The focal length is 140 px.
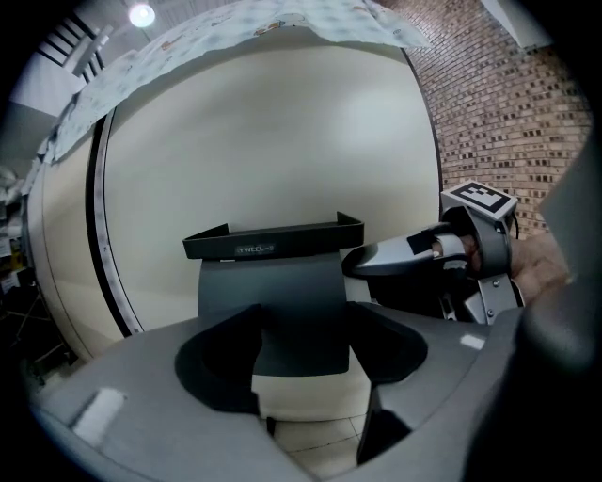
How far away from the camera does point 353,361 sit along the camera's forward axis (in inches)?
10.53

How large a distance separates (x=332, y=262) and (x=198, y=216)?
0.233 m

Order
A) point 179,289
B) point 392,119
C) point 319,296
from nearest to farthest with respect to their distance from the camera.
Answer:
1. point 319,296
2. point 392,119
3. point 179,289

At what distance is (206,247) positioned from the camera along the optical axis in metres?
0.114

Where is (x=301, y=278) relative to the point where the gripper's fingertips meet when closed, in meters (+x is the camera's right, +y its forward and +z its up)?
(-0.008, -0.011, 0.025)

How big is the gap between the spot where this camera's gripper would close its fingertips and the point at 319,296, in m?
0.020

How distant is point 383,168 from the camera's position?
0.652ft

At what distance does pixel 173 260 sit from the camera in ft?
0.751

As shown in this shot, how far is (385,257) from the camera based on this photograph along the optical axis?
0.103 m

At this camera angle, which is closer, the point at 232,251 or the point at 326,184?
the point at 232,251

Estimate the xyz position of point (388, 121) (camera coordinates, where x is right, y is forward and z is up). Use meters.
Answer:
(0.148, 0.181, 0.202)

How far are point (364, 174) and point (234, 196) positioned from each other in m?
0.206

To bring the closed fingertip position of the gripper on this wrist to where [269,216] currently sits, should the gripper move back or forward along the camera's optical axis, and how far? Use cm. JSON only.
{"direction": "forward", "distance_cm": 10.2}

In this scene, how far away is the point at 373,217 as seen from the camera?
214 mm

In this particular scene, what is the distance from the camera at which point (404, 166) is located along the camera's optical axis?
197mm

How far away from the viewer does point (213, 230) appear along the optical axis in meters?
0.172

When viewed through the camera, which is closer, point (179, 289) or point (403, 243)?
point (403, 243)

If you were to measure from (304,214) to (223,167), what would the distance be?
152 mm

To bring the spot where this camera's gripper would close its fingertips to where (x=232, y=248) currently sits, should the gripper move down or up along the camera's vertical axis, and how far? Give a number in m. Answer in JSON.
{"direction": "up", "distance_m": 0.046}

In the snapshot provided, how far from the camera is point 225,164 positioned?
0.195 meters

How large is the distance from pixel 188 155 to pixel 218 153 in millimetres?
65

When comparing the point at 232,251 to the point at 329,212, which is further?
the point at 329,212

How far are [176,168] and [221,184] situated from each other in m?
0.110

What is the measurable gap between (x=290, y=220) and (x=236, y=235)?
0.361 feet

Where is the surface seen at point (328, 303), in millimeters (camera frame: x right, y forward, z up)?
(19, 94, -45)

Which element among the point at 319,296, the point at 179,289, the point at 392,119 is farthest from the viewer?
the point at 179,289

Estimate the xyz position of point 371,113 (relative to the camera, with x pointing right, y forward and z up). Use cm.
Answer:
(11.6, 17.9, 21.2)
